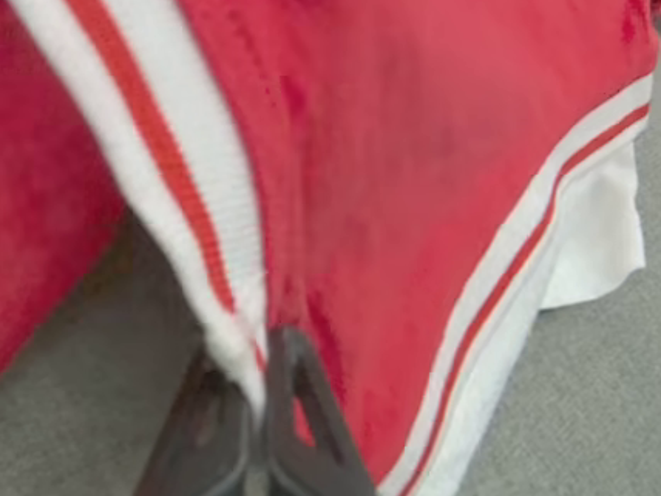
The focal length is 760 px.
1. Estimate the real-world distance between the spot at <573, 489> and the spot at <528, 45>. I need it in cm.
Around 11.5 cm, point to point.
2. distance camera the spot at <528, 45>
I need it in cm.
About 19.8 cm from the camera.
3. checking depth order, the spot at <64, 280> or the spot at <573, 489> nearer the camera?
I'd say the spot at <64, 280>.
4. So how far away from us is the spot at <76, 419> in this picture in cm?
12.9 cm or so.
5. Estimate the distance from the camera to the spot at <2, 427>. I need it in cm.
The spot at <2, 427> sits about 12.0 cm away.
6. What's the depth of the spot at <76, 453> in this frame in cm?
The spot at <76, 453> sits about 12.6 cm away.
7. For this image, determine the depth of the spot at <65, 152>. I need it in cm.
Roughly 12.1 cm.
